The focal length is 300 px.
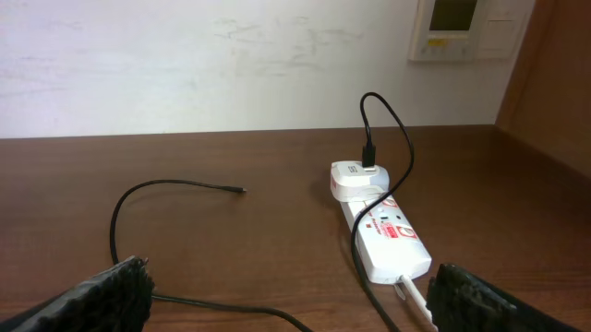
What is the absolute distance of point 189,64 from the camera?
0.549 meters

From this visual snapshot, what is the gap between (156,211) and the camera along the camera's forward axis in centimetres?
39.0

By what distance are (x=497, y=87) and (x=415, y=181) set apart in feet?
1.177

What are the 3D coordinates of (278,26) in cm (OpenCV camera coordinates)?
(-2.6, -24.8, 53.3)

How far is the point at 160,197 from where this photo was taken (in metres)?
0.416

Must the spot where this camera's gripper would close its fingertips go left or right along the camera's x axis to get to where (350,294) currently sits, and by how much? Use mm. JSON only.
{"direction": "right", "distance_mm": 56}

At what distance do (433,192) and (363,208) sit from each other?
0.150 metres

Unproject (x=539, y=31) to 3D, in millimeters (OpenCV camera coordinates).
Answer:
(464, -251, 558)

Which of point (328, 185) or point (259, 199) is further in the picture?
point (328, 185)

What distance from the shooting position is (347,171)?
37.4cm

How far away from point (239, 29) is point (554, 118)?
59.7 centimetres

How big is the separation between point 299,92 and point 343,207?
299mm

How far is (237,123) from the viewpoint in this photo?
616mm

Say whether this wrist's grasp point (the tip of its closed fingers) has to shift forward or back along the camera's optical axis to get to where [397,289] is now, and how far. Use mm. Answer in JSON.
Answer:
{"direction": "forward", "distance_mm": 197}

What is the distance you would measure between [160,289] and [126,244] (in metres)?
0.084

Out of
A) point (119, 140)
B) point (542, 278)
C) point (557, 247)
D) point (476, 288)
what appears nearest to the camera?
point (476, 288)

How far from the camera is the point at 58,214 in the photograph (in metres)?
0.381

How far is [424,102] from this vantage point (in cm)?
64.0

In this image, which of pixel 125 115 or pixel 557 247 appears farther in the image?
pixel 125 115

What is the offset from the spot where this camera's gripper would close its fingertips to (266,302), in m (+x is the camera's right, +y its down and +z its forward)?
(-0.024, 0.093, 0.183)

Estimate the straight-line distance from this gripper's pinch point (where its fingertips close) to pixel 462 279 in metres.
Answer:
0.048

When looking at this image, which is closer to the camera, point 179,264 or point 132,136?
point 179,264

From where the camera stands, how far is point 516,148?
0.580 metres

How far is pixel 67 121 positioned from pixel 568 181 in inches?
35.08

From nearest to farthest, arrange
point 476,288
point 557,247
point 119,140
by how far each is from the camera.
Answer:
point 476,288 < point 557,247 < point 119,140

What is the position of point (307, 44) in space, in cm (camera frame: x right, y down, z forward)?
(2.6, -22.3, 55.5)

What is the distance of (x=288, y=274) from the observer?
306 millimetres
